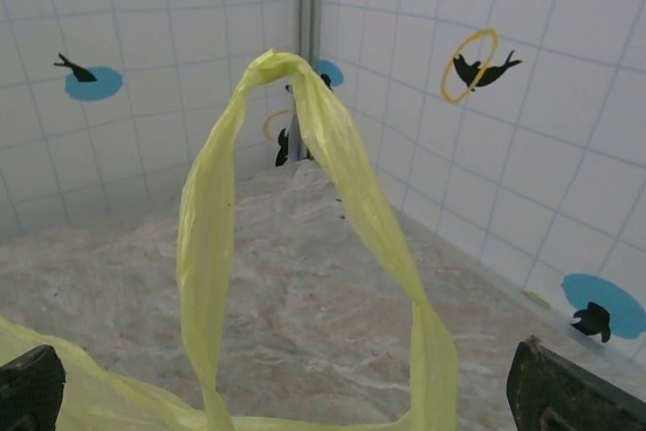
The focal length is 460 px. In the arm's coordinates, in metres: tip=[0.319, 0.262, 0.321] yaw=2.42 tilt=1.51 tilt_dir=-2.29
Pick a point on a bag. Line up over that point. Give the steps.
Bag: at (119, 421)
Where the gripper would land: below the picture
Offset right in the picture ≈ -0.074 m
Offset up in the picture ≈ 0.060 m
Picture right, in the arm's axes = (cos(yaw), sin(yaw)) = (cos(2.42), sin(2.42)) = (-0.751, 0.661)
Picture up, in the arm's axes = (-sin(yaw), cos(yaw)) = (-0.661, -0.751)
Move = offset right × picture right + offset up × picture up = -0.074 × (-0.751, 0.661) + 0.060 × (-0.661, -0.751) = (0.016, -0.094) m
Goal = tip + move = (0.319, 0.262) + (0.016, -0.094) = (0.335, 0.168) m
Distance to move = √(0.016² + (-0.094)²) = 0.095 m
Lined up before moving (within 0.02 m)? 0.095 ≥ 0.02, so no
